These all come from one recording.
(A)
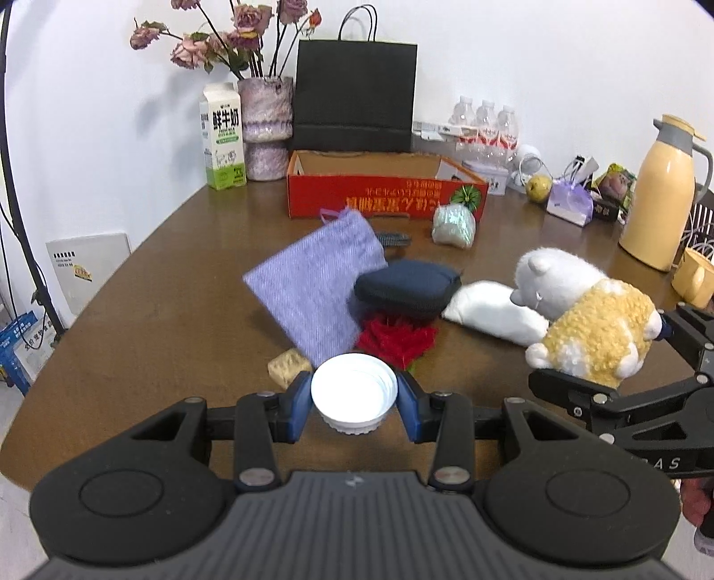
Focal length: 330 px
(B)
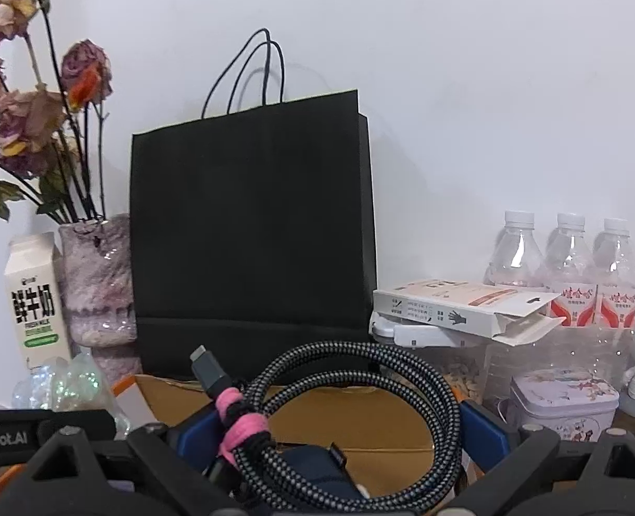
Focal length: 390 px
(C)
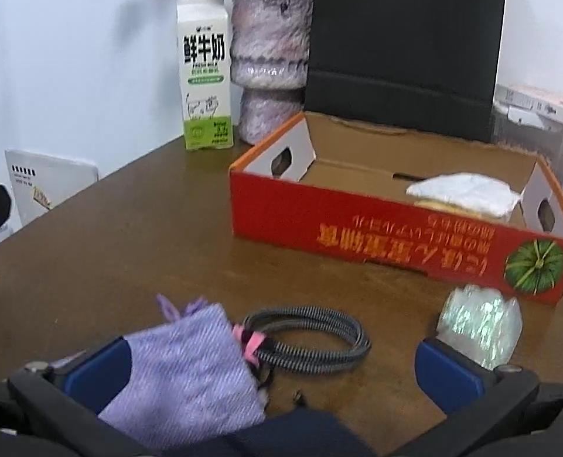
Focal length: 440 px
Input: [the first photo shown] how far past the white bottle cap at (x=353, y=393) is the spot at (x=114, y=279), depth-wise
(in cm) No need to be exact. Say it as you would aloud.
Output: Twenty-one centimetres
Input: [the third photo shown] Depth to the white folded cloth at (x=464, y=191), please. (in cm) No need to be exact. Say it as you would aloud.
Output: Thirty-nine centimetres
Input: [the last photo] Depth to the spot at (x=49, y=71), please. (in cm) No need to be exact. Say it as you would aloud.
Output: Ninety-two centimetres
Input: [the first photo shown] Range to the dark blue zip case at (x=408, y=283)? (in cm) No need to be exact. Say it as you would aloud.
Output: Twenty-four centimetres
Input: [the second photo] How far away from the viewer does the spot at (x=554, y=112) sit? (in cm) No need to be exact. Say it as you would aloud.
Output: Thirty-six centimetres
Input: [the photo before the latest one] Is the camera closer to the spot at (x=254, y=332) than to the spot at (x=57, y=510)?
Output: No
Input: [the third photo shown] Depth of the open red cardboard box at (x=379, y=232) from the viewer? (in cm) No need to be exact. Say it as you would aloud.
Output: Thirty-seven centimetres
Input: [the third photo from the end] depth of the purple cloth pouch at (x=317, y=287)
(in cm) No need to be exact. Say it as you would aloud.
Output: Twenty-six centimetres
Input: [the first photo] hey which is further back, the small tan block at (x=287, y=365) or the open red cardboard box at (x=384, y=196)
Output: The open red cardboard box
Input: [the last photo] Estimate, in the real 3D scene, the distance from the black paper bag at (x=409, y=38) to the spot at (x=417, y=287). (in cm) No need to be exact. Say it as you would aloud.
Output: Thirty-two centimetres
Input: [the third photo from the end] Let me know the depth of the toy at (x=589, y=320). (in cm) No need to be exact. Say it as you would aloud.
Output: Fourteen centimetres
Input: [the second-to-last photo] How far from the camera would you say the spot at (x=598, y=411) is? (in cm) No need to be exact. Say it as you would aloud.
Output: Twenty-six centimetres
